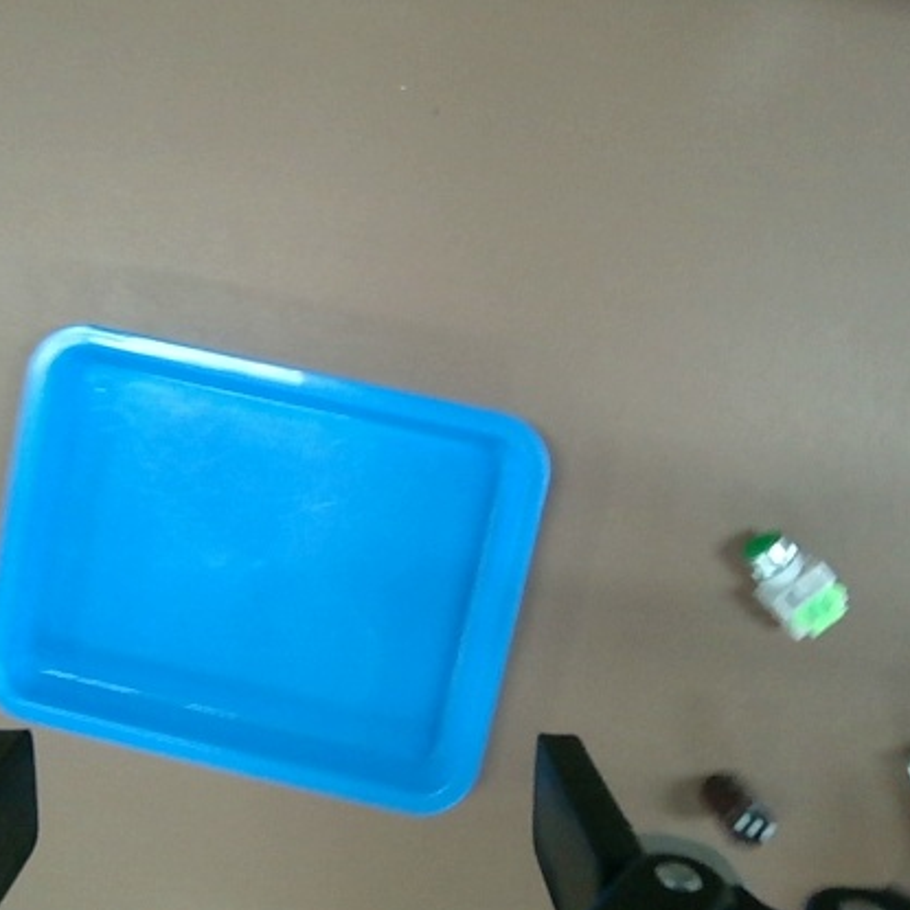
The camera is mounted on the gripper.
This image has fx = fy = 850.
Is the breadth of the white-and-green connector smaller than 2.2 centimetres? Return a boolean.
false
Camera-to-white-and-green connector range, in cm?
52.2 centimetres
